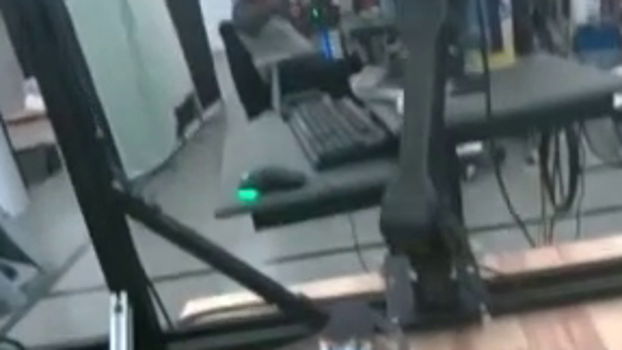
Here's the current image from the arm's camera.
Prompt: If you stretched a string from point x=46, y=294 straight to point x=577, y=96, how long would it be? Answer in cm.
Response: ~283.4 cm.

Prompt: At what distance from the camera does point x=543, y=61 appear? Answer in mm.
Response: ~1489 mm.

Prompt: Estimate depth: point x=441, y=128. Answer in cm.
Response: ~81.3 cm.

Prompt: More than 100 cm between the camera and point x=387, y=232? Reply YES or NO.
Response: NO.

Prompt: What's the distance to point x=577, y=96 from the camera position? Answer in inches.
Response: ~48.1 in.

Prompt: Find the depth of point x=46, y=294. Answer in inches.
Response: ~133.0 in.

